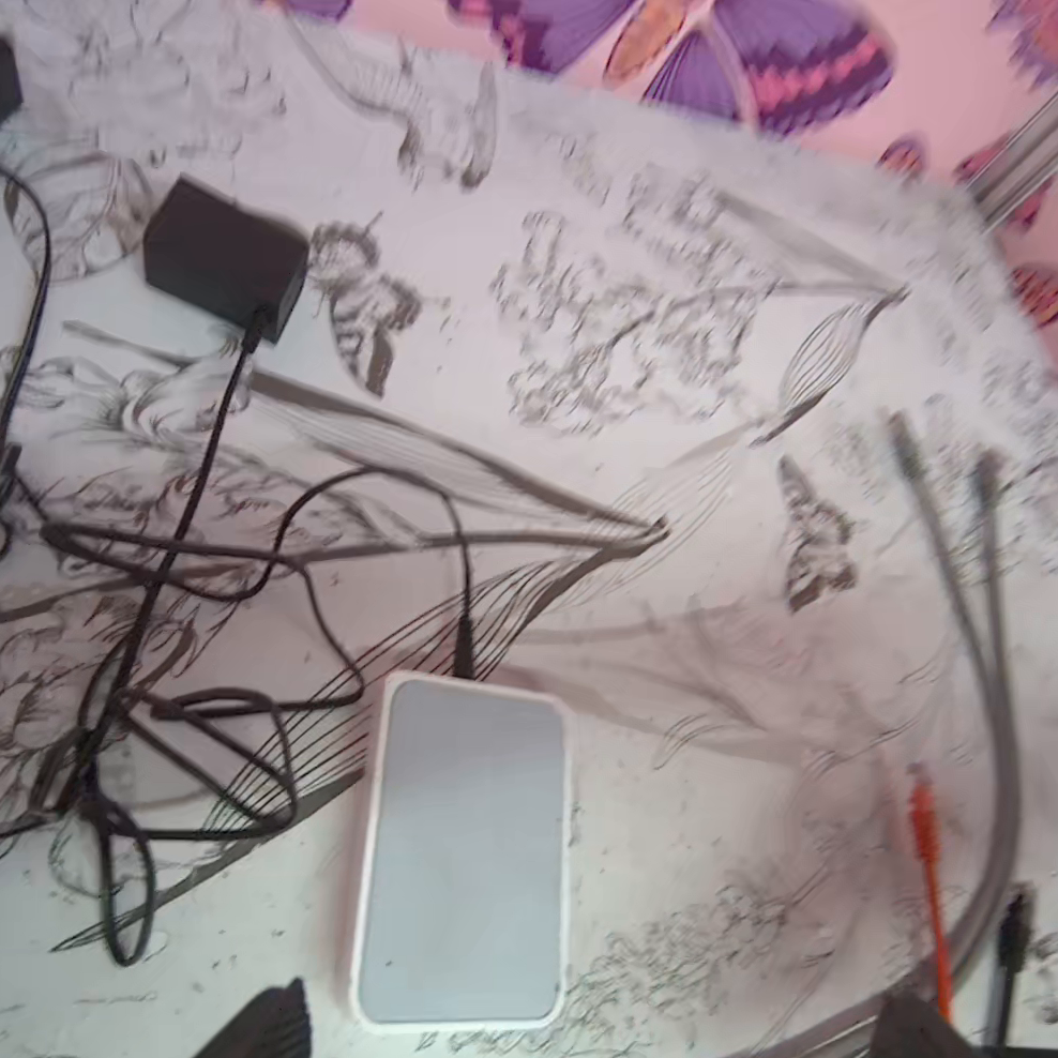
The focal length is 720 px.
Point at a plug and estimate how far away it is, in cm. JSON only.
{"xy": [226, 260], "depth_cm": 26.6}
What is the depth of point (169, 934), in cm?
21.3
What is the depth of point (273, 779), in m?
0.239
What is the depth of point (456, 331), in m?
0.336
